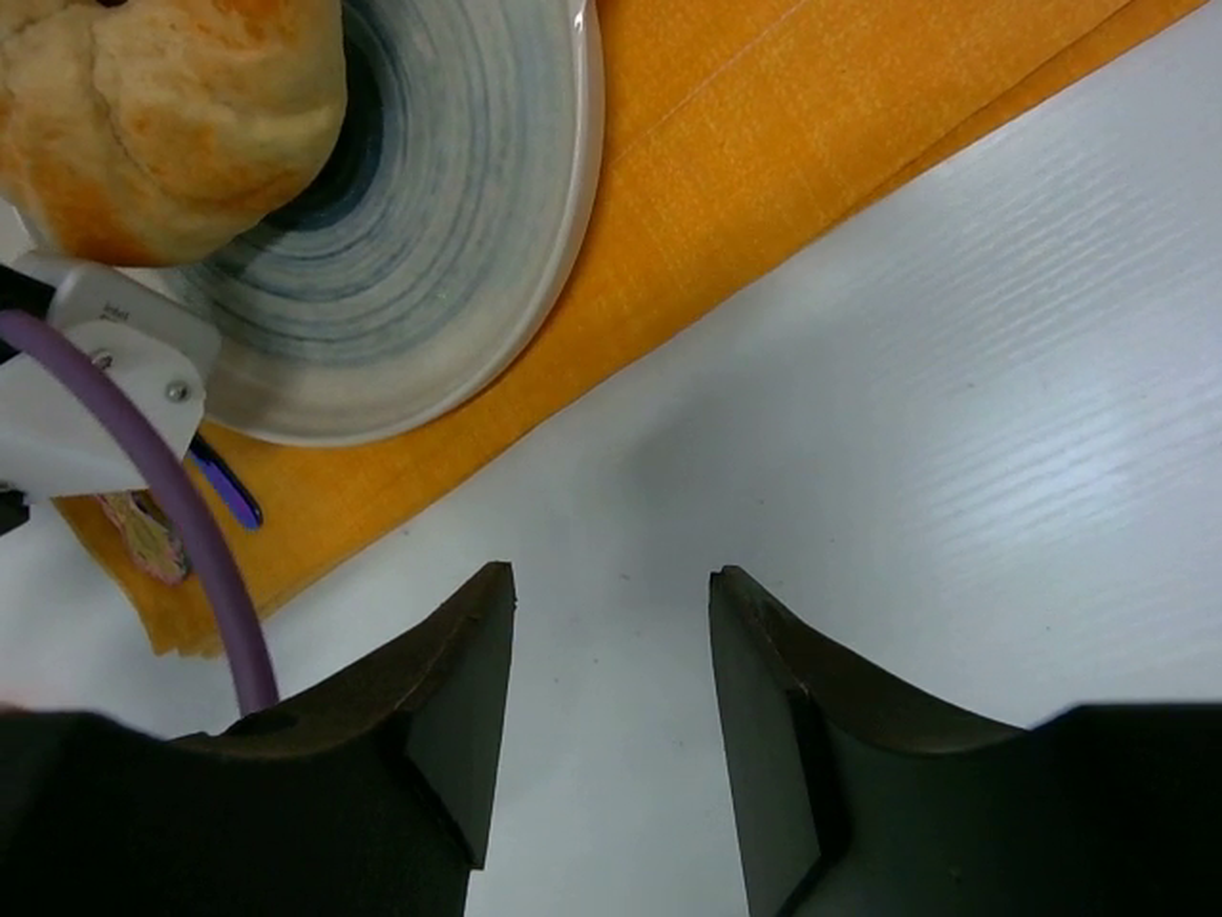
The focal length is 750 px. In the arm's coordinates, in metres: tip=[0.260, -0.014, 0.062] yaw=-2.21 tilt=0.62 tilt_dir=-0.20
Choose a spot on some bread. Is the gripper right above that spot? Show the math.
Bread: at (163, 123)
Going straight down, the gripper lands at: (689, 466)
Gap right in the picture ≈ -0.106 m
Gap up in the picture ≈ 0.088 m
Picture right, in the arm's axes = (cos(yaw), sin(yaw)) = (cos(-2.21), sin(-2.21)) = (-0.597, -0.803)
Picture up, in the arm's axes = (-sin(yaw), cos(yaw)) = (0.803, -0.597)
Move = gap right · picture right + gap up · picture up = -0.106 · (-0.597, -0.803) + 0.088 · (0.803, -0.597) = (0.134, 0.033) m
Goal = tip + move = (0.260, -0.014) + (0.134, 0.033) = (0.394, 0.019) m
Length of the move = √(0.134² + 0.033²) = 0.138 m
Lined up (within 0.02 m)? 0.138 ≥ 0.02, so no
